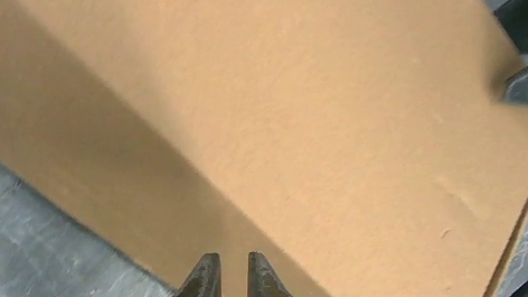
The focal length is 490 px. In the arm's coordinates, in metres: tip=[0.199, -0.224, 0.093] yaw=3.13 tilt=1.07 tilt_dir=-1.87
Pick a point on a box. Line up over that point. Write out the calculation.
Box: at (233, 91)
Spot straight below the gripper: (162, 264)
Gap right in the image ≈ 0.011 m
Gap up in the image ≈ 0.064 m
Image right, in the arm's axes = (cos(yaw), sin(yaw)) = (cos(3.13), sin(3.13)) = (-1.000, 0.012)
Image up, in the arm's axes = (-sin(yaw), cos(yaw)) = (-0.012, -1.000)
Move = gap right · image right + gap up · image up = 0.011 · (-1.000, 0.012) + 0.064 · (-0.012, -1.000) = (-0.012, -0.064) m
Target = tip + move = (0.199, -0.224) + (-0.012, -0.064) = (0.187, -0.288) m
Length of the move = √((-0.012)² + (-0.064)²) = 0.065 m
Lined up to begin with (within 0.02 m)? 0.065 ≥ 0.02, so no
